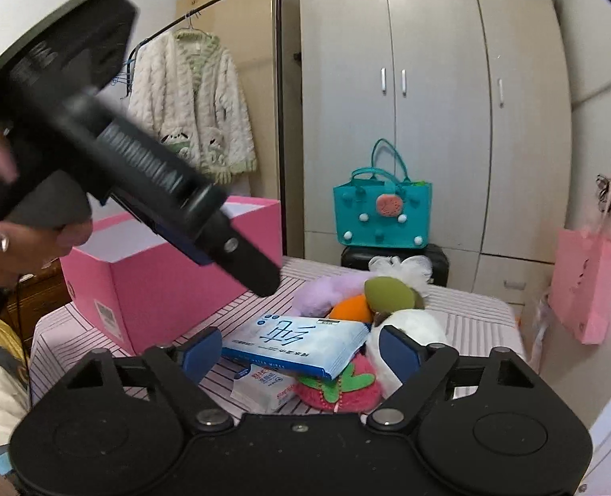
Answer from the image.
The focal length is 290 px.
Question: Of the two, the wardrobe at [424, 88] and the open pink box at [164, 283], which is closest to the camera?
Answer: The open pink box is closer.

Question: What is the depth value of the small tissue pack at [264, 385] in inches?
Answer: It's roughly 8.4 inches from the lens.

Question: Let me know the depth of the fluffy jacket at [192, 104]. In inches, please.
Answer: 39.2 inches or so.

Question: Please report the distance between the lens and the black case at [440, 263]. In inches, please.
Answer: Looks like 34.0 inches.

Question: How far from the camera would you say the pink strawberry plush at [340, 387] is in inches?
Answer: I'd estimate 8.1 inches.

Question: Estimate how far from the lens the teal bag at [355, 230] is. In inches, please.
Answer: That's 37.7 inches.

